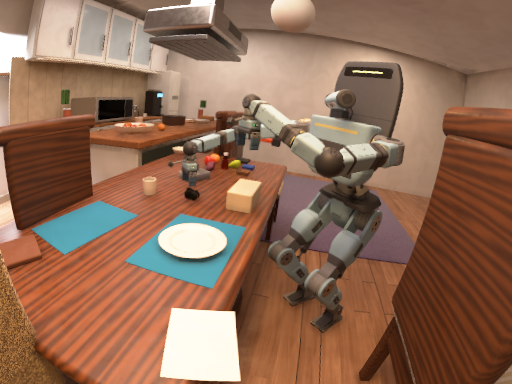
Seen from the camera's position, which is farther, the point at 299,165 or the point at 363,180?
the point at 299,165

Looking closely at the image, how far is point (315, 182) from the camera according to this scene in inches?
194.53

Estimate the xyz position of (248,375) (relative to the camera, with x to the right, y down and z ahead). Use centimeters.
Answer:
(-4.0, 98.3, 116.2)

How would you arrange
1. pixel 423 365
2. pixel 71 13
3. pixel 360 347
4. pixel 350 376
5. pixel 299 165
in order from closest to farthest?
1. pixel 423 365
2. pixel 350 376
3. pixel 360 347
4. pixel 71 13
5. pixel 299 165

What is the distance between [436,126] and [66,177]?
6.157 m

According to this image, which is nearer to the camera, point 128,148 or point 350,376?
point 350,376

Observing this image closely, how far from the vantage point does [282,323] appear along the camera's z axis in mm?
1573

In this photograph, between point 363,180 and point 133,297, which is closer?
point 133,297

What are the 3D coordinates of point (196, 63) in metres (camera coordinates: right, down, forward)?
(-1.326, -2.864, 5.246)

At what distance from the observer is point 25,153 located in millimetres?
765

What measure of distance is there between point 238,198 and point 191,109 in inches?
193.36

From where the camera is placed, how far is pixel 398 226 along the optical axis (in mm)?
3294

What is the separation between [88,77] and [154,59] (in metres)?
1.661

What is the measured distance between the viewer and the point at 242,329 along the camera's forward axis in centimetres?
149.0

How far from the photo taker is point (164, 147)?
100.04 inches

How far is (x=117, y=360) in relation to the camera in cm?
43.4

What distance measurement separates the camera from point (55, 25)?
214.0 centimetres

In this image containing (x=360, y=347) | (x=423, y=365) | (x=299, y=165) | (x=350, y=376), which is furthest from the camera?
(x=299, y=165)

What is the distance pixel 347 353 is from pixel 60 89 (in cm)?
444.6

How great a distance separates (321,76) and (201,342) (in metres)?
5.300

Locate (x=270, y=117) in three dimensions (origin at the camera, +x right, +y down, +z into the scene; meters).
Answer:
(0.052, -0.270, 0.919)

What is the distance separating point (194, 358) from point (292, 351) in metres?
1.098

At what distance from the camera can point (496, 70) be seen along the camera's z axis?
9.897ft
